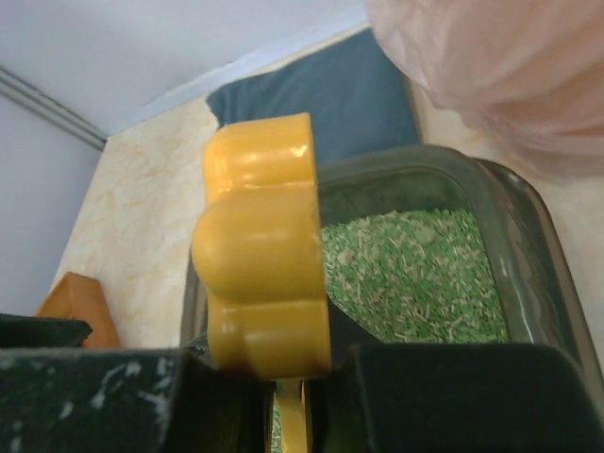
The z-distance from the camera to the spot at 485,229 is 17.1 cm.
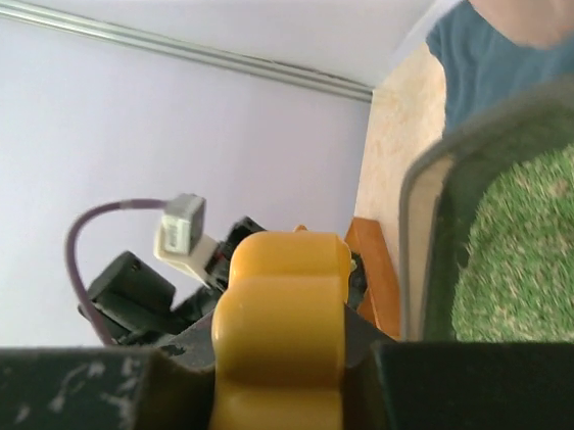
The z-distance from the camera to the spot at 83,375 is 3.2 cm.
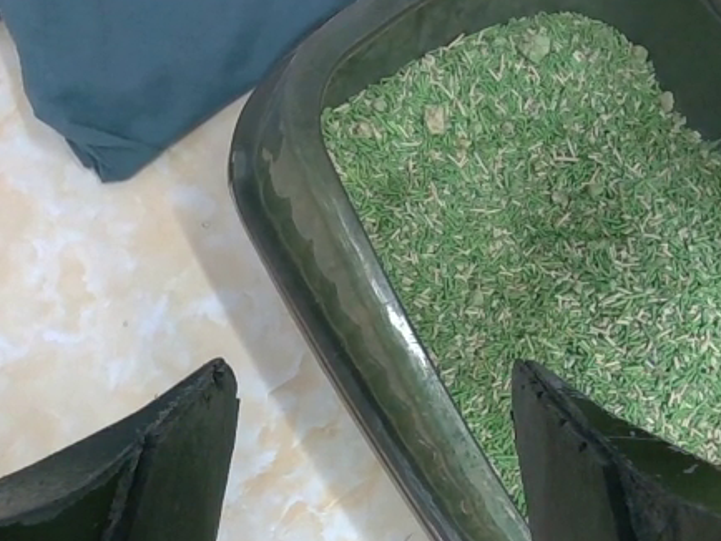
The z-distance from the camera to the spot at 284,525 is 30.2 cm.
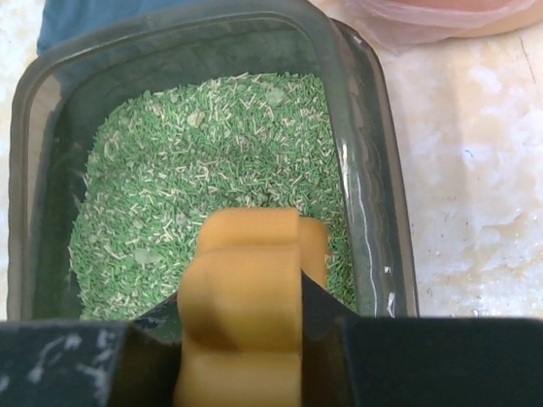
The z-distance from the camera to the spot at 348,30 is 24.0 cm.
